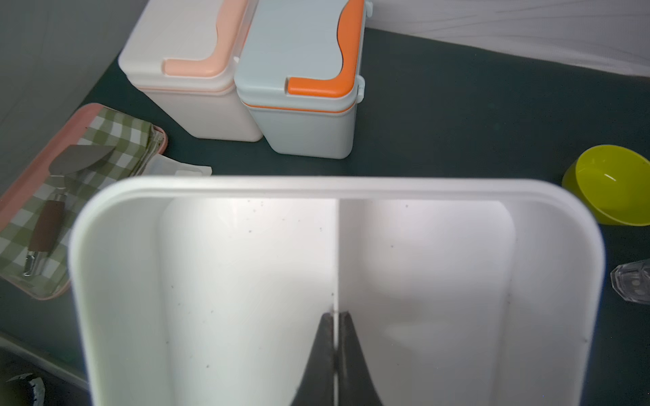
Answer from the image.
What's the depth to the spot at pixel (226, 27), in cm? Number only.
30.6
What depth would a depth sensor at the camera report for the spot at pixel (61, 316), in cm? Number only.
35.4
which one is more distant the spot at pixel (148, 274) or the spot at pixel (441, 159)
spot at pixel (441, 159)
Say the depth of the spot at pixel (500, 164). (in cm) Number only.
38.9
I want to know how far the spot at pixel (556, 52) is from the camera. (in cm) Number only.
45.2
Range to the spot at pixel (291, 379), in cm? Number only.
10.9
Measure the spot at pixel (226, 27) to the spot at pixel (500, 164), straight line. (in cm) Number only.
46.7
